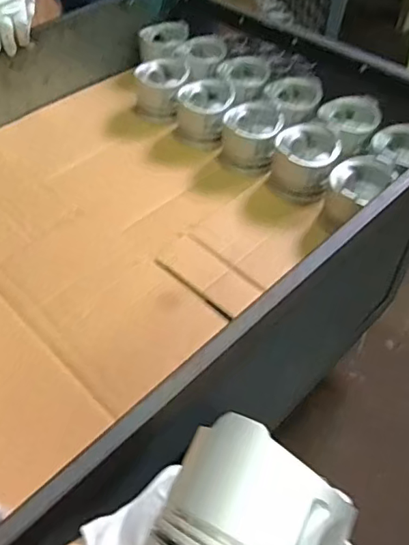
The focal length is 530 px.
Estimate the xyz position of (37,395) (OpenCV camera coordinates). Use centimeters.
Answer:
(-20.6, 15.2, 66.0)

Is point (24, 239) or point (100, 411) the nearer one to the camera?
point (100, 411)

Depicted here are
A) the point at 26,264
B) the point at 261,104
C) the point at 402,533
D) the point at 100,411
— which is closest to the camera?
the point at 100,411

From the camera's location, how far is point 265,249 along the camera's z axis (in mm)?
809

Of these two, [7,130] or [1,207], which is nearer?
[1,207]

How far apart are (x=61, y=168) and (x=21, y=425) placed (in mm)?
480

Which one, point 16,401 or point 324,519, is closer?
point 324,519

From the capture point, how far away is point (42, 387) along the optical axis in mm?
667

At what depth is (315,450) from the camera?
1227 millimetres

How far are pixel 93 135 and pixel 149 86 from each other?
14.1 cm

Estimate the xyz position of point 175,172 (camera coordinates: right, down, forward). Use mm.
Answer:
(-53, -179, 942)

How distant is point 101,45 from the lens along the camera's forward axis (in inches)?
42.85

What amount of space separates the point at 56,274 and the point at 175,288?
0.592 ft

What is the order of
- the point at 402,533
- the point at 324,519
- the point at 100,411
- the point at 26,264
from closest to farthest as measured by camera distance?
the point at 324,519 < the point at 100,411 < the point at 26,264 < the point at 402,533

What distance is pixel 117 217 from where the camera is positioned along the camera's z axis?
86.2 centimetres

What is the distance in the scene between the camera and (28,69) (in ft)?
3.295

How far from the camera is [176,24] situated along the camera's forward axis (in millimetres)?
1127

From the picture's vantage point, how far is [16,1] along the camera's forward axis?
2.941ft

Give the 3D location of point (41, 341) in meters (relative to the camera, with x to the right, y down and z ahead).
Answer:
(-0.219, 0.092, 0.712)

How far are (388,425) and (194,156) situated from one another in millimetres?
825

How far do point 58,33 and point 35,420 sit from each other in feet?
2.455

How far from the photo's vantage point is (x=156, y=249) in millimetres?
806

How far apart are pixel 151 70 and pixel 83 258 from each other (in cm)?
44.2
